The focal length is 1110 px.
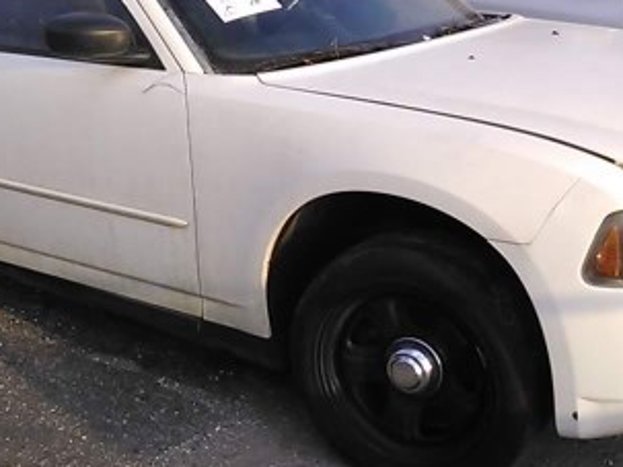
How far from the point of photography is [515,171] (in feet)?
9.27

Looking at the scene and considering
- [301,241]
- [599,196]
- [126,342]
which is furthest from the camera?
[126,342]

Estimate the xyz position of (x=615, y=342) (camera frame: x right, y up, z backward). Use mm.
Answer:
(755, -272, -2773)

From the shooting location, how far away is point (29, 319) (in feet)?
14.8

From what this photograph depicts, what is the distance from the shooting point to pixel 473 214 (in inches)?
113

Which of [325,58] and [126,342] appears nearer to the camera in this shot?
[325,58]

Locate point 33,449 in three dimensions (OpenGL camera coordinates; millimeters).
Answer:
(-889, -691, -3492)

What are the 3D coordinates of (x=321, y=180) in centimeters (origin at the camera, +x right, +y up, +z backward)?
(3, 15, -314)

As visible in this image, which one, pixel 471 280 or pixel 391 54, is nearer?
pixel 471 280

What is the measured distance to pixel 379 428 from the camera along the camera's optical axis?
3.25 meters

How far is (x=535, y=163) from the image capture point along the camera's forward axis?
2806 millimetres

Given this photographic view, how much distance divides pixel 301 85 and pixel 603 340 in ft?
3.80

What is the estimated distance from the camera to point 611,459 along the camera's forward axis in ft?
11.3

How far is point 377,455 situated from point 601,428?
68cm

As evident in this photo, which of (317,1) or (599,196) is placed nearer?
(599,196)

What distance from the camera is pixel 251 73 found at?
340 centimetres

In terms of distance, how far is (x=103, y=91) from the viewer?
3.60 metres

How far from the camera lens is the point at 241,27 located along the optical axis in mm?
3580

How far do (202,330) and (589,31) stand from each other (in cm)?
180

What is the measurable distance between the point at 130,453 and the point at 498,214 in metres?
1.43

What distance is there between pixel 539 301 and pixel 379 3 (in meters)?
1.60

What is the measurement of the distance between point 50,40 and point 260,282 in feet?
3.34

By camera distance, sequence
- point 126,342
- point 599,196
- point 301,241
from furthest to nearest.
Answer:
1. point 126,342
2. point 301,241
3. point 599,196
